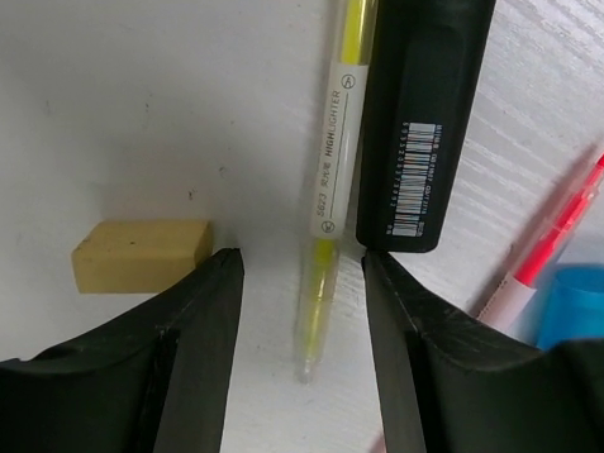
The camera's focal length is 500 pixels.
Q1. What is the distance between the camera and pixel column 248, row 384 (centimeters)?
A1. The depth is 17.3 centimeters.

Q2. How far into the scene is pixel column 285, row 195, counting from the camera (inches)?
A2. Depth: 5.6 inches.

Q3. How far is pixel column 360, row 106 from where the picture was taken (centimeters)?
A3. Around 12.8 centimeters.

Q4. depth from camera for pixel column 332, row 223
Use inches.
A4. Around 5.6 inches.

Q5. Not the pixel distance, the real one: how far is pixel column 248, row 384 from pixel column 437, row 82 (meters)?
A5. Approximately 0.116 meters.

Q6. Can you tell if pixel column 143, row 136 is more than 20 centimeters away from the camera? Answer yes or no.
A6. No.

